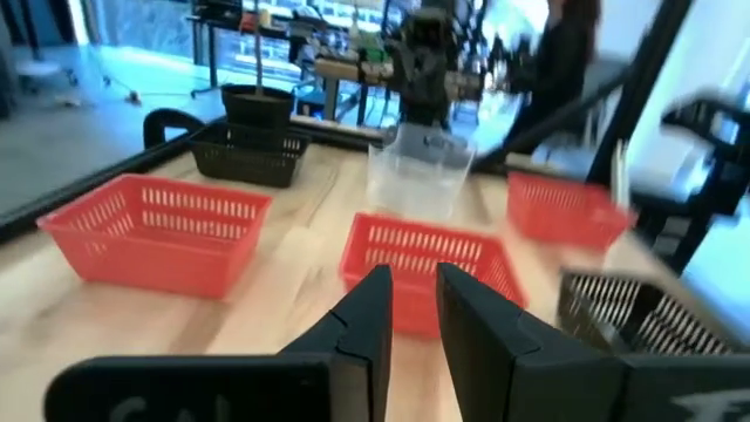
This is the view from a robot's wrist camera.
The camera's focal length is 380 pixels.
### In a top-bottom mirrored copy of this photo, which side shows the black basket at column 618, row 312, left or right?
right

### If you kept only the pixel columns with index above width / 2, would the part of the black basket at column 618, row 312 still be visible?
yes

